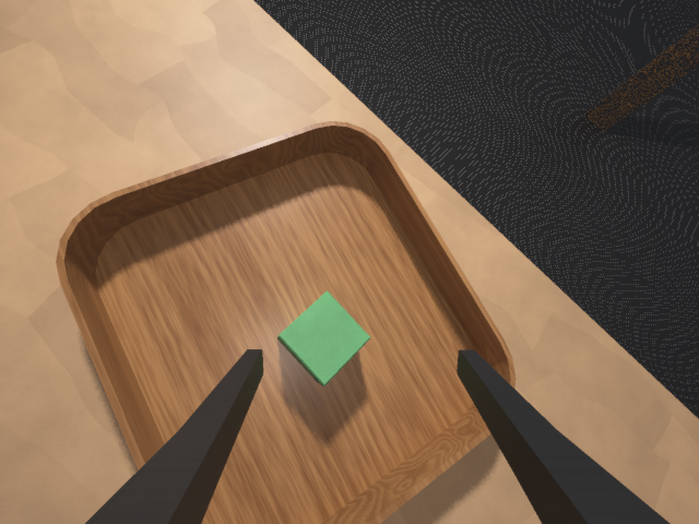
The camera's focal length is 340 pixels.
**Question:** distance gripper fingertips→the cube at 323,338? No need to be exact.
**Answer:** 4 inches from the fingertips.

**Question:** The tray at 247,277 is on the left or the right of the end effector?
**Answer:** From what I can see, left.

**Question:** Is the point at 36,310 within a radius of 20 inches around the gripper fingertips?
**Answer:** Yes

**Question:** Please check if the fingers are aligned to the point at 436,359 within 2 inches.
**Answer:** No

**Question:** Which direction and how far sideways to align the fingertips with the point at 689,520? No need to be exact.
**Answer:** Roughly 12 inches right for the point at 689,520.

